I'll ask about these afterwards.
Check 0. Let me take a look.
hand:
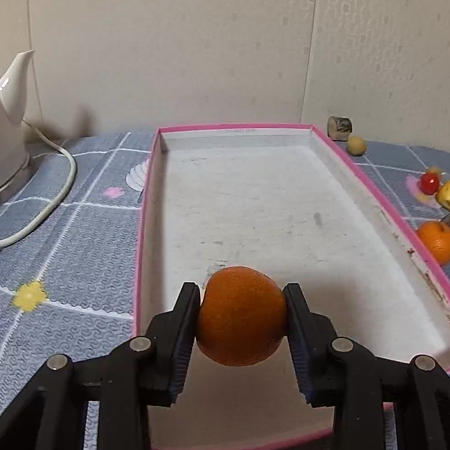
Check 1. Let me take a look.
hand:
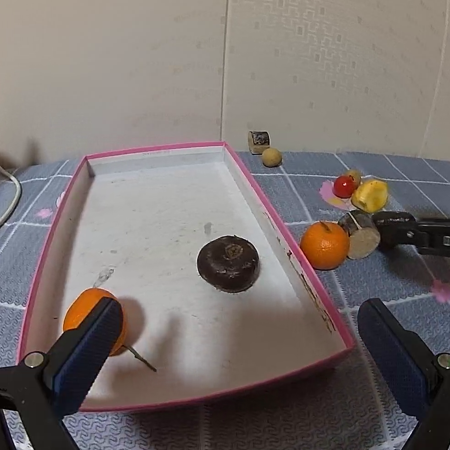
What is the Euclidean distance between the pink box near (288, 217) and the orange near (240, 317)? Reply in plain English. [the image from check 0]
Roughly 5.9 in.
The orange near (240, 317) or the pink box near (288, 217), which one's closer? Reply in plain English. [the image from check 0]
The orange, I think.
